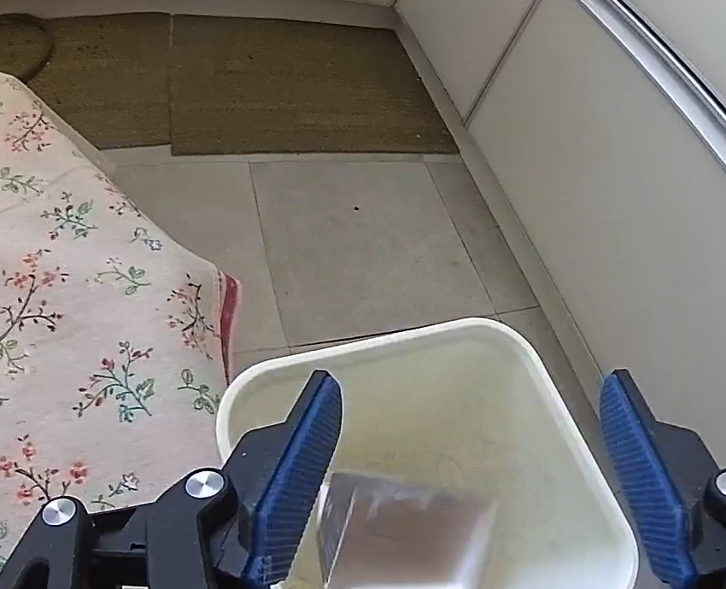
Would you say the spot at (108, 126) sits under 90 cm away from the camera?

yes

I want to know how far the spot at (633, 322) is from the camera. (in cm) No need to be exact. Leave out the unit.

53

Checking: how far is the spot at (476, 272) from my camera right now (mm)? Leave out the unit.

748

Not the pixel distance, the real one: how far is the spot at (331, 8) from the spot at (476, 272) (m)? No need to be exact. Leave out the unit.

0.62

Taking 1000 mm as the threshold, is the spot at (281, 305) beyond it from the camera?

no

